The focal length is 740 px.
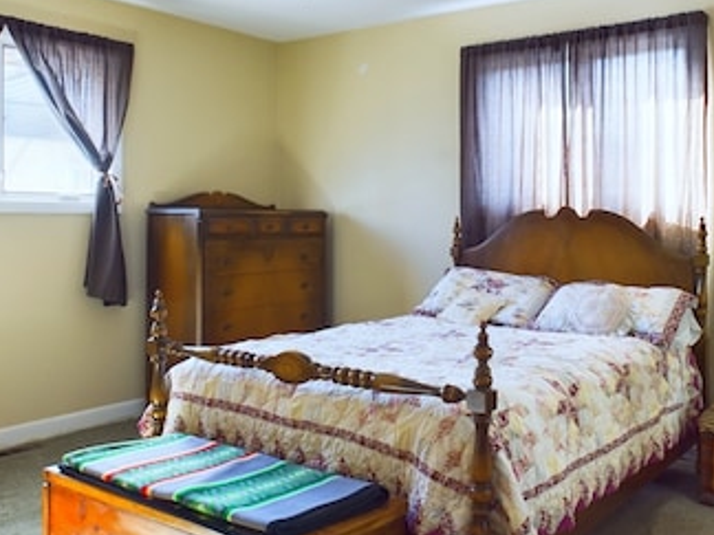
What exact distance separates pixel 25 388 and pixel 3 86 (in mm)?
1652

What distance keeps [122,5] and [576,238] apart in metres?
3.09

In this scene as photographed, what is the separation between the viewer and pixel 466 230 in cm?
445

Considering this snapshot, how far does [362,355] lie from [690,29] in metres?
2.33

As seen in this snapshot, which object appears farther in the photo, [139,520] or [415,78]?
[415,78]

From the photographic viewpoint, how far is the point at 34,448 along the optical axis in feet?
14.1

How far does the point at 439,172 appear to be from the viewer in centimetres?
469

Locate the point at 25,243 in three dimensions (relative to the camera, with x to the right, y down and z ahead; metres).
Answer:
(-1.79, -0.15, 4.33)

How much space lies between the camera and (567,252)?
3.93 meters

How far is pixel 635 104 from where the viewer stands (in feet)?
12.1

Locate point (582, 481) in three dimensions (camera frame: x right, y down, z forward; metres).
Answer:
(0.78, 0.73, 2.51)

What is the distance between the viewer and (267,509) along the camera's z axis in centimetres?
192

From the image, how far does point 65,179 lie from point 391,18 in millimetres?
2225

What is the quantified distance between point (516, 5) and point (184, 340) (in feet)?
9.22

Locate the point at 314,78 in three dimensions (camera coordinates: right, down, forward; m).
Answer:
(-0.30, -1.39, 5.34)

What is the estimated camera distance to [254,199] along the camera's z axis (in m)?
5.45

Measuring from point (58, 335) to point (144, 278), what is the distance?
582 millimetres

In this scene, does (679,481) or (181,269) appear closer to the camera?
(679,481)

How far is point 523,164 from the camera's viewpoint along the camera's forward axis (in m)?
4.18

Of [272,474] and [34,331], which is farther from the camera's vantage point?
[34,331]

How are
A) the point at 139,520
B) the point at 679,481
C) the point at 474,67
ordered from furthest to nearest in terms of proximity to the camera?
the point at 474,67 → the point at 679,481 → the point at 139,520

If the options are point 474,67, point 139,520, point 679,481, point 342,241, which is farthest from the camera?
point 342,241

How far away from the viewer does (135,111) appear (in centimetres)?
474
